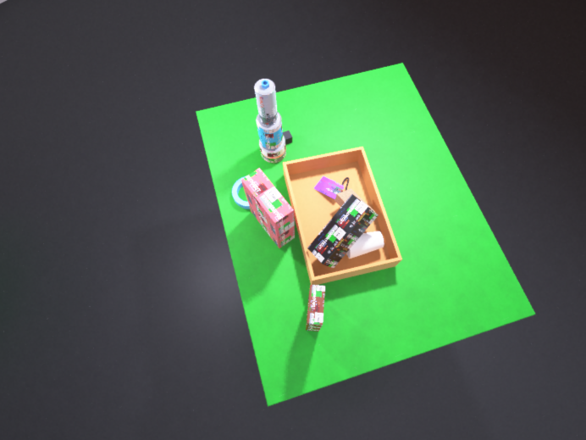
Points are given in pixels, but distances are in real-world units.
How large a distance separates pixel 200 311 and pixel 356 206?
1.30 metres

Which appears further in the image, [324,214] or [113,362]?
[113,362]

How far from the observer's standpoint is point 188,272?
80.10 inches

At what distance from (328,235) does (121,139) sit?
1.91 m

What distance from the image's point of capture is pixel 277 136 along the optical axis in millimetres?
1093

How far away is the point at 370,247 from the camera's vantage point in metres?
1.04

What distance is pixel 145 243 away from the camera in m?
2.10

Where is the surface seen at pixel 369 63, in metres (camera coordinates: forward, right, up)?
(2.579, 0.551, 1.122)

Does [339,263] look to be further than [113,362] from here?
No

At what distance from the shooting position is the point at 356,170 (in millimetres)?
1194

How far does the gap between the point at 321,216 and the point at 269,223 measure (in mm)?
222

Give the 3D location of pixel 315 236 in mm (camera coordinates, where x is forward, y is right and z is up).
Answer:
(1112, 70, -50)

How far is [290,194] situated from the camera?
108.6cm

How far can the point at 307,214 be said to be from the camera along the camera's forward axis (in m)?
1.14

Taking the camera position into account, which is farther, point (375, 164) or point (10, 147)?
point (10, 147)

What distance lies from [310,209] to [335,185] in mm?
114

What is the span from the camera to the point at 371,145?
123.3 cm
